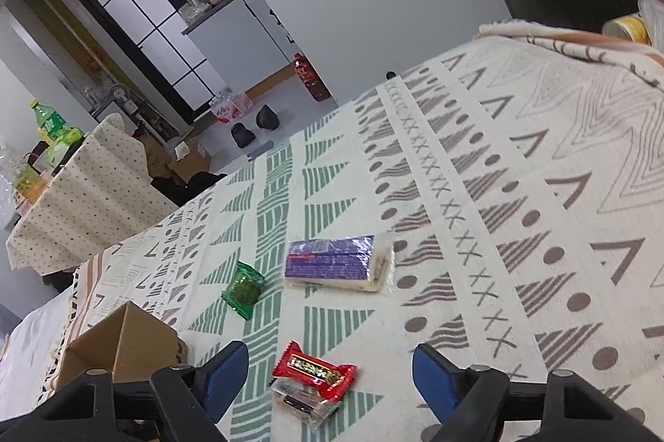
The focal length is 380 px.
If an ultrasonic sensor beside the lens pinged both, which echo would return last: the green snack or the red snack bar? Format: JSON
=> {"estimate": "the green snack"}
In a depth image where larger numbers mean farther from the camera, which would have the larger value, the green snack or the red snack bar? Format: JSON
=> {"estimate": "the green snack"}
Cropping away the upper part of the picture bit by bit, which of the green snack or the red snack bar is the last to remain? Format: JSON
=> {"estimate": "the red snack bar"}
